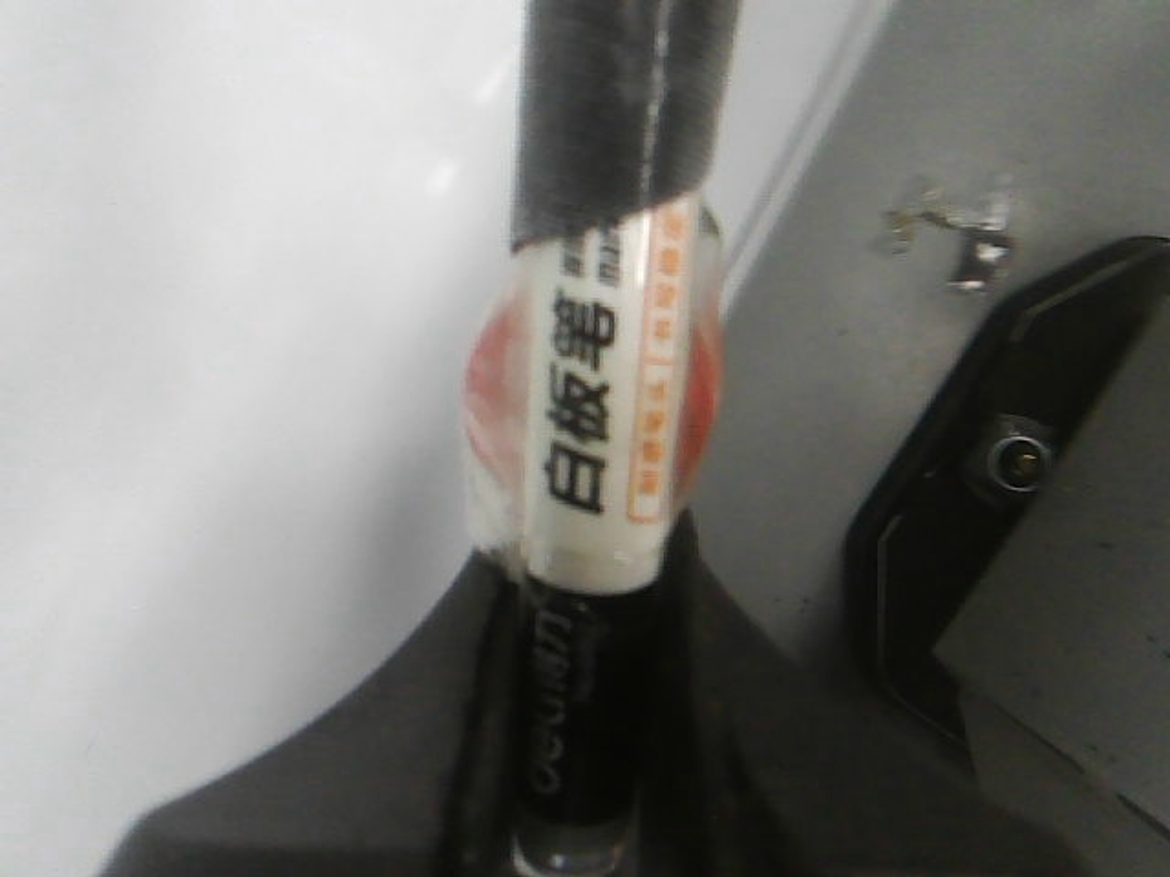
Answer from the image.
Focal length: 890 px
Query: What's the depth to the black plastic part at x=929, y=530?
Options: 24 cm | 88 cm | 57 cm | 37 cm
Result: 88 cm
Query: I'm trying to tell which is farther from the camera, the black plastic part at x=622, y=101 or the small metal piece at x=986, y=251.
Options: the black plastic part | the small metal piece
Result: the small metal piece
